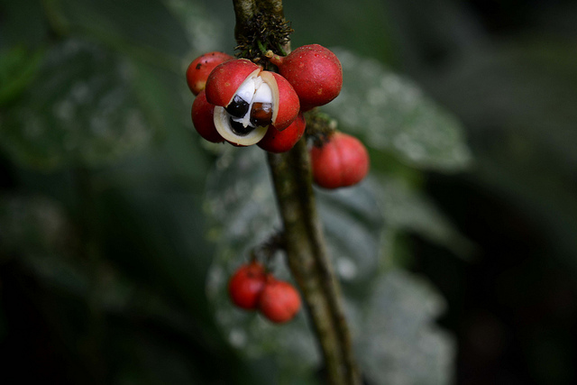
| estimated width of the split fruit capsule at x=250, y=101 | 2.6 centimeters. |
